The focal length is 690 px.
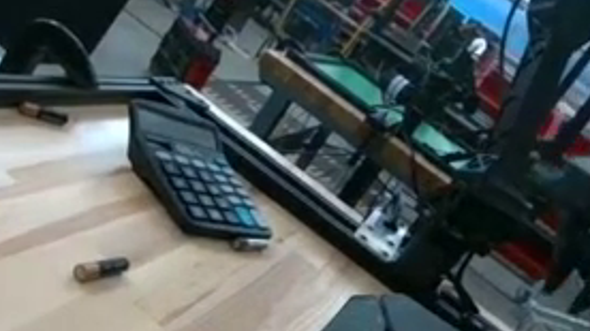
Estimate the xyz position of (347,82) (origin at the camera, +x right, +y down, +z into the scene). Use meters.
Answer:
(0.169, -0.264, 2.236)

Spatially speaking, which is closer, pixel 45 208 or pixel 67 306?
pixel 67 306

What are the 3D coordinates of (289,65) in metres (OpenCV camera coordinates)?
(-0.014, -0.271, 1.915)

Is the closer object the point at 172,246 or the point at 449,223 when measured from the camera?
the point at 172,246

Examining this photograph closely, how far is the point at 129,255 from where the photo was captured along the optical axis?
49.6 centimetres

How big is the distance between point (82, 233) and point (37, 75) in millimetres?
234

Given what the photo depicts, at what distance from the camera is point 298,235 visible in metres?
0.742

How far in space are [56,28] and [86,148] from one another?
5.80 inches

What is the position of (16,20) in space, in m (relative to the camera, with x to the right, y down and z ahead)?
(-1.229, -0.636, 3.140)

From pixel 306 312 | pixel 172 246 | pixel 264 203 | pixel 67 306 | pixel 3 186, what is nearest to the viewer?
pixel 67 306

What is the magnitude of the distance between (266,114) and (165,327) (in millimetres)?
1567

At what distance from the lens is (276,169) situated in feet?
2.789

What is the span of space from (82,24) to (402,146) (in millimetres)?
2000

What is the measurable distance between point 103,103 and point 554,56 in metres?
0.479

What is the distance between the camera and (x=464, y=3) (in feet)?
15.466

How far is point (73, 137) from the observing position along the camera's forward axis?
612 millimetres

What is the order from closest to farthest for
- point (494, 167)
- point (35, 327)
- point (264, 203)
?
point (35, 327), point (494, 167), point (264, 203)

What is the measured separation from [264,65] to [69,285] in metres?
1.553

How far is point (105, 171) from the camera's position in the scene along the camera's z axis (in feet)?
1.934

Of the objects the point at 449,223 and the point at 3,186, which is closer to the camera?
the point at 3,186

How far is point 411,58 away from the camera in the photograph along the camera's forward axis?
3496mm

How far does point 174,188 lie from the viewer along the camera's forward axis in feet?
1.969

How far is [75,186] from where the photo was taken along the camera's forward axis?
0.536m
